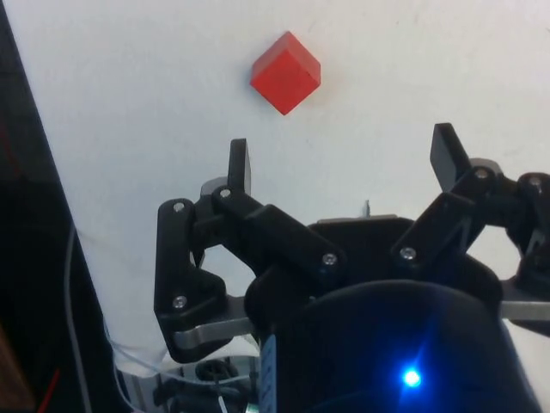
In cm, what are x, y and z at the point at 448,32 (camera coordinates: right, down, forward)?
(16.5, -17.7, 50.9)

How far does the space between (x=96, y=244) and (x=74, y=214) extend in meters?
0.054

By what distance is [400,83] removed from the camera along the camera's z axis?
1.781 ft

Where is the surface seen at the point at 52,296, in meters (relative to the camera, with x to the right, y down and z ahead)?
(-0.570, 0.205, 1.342)

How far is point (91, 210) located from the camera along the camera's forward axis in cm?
67.5

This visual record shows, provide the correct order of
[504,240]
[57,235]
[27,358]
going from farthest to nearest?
[57,235] → [27,358] → [504,240]

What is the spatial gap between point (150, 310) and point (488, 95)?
0.543m

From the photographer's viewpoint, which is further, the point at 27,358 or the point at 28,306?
the point at 28,306

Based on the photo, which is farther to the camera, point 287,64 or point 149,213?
point 149,213

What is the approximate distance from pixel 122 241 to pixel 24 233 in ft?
3.255

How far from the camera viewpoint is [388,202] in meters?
0.635

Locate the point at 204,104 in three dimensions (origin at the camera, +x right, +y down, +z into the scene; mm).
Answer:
(-78, -122, 573)

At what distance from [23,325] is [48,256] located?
26.3 centimetres

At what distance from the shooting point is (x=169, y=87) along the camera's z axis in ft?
1.849

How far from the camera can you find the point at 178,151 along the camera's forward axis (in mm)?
611

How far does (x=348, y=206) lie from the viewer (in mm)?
643

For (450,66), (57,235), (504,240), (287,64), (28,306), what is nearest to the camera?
(287,64)

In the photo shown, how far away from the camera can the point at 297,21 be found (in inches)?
20.16

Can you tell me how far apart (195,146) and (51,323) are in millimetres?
859

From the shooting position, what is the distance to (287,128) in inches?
22.95

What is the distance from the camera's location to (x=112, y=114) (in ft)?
1.928

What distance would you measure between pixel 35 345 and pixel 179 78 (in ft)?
2.936

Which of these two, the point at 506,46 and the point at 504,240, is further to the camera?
the point at 504,240
